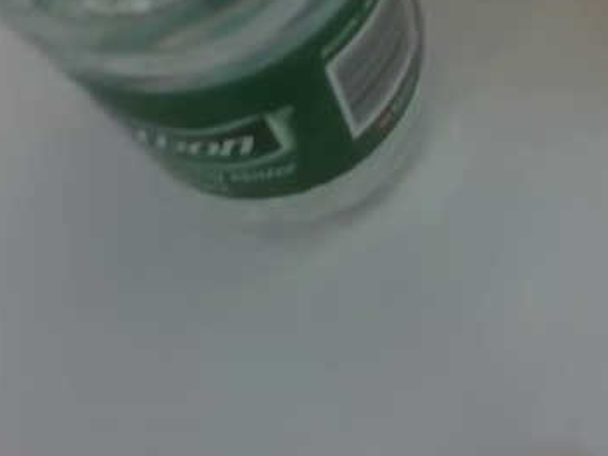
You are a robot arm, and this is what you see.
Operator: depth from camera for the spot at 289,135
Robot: roughly 6.3in
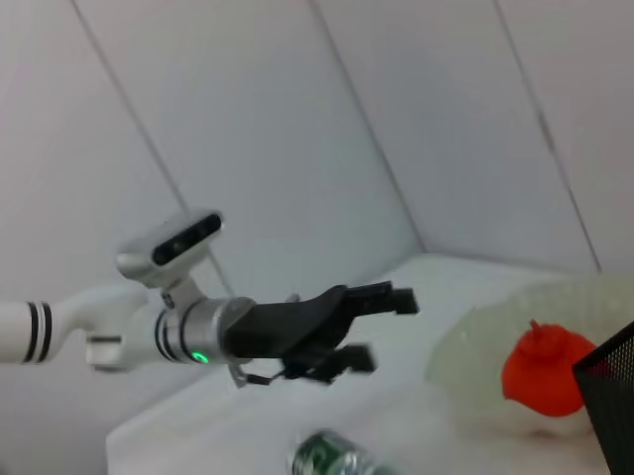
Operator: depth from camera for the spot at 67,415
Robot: roughly 33.8in
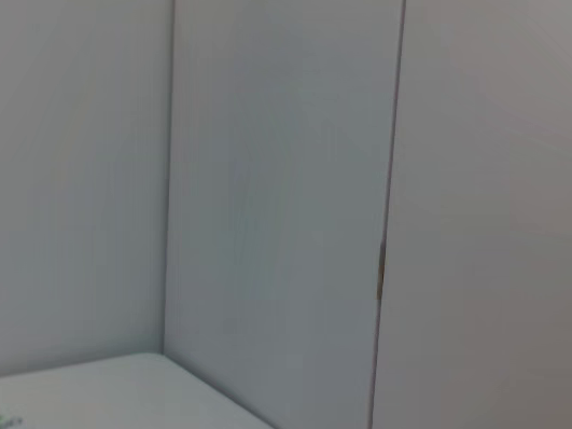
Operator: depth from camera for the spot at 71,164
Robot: roughly 29.7in
